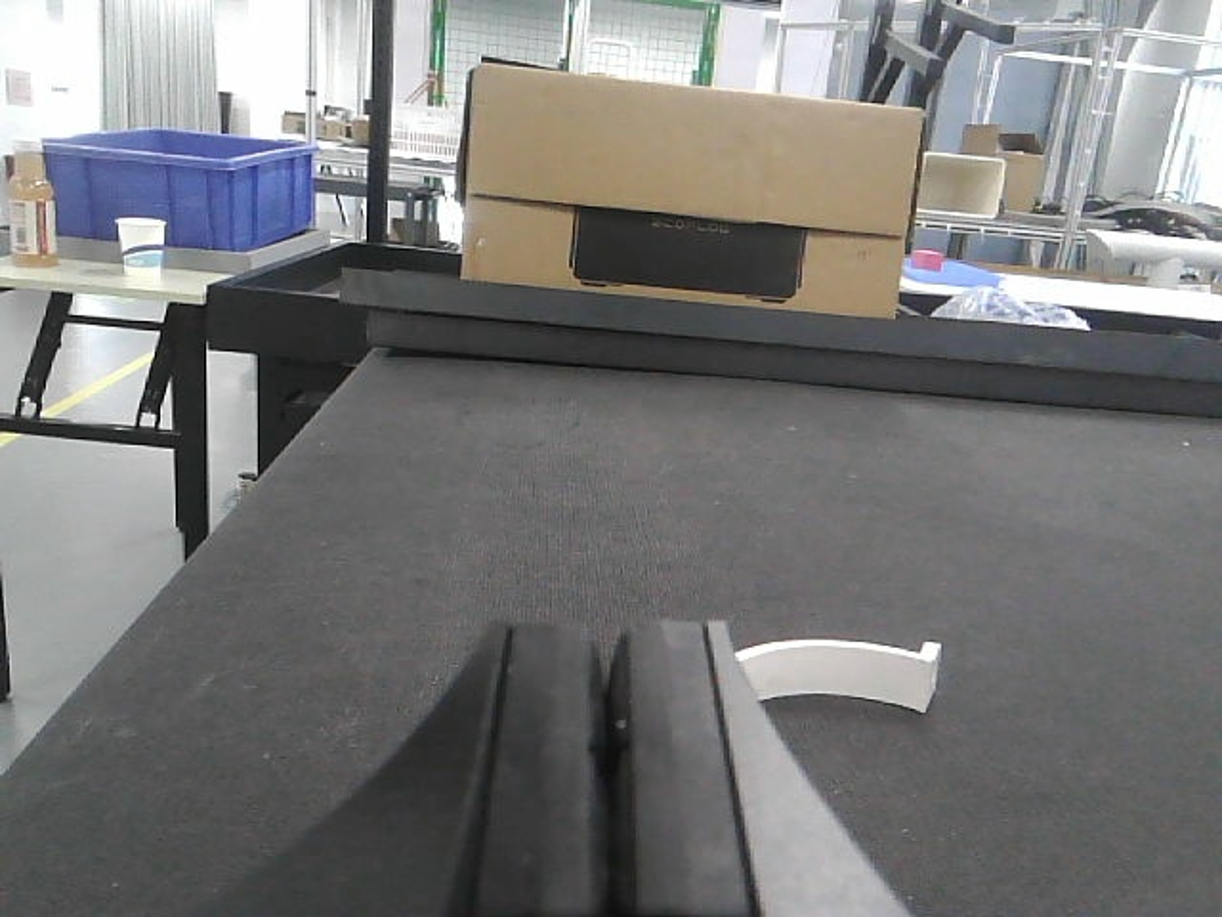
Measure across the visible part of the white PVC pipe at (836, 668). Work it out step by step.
Actual span ≈ 2.6 cm
Opposite edges: (836, 695), (838, 640)
Span in pixels = √((838 - 836)² + (695 - 640)²) = 55 px
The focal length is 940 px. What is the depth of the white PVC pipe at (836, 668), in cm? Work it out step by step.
Depth = focal length · actual span / span in pixels = 940 · 2.6 / 55 = 44.4 cm
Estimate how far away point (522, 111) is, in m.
0.922
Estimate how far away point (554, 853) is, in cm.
7.4
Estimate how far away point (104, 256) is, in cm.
142.7
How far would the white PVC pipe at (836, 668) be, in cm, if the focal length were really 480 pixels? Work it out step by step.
Depth = focal length · actual span / span in pixels = 480 · 2.6 / 55 = 22.7 cm
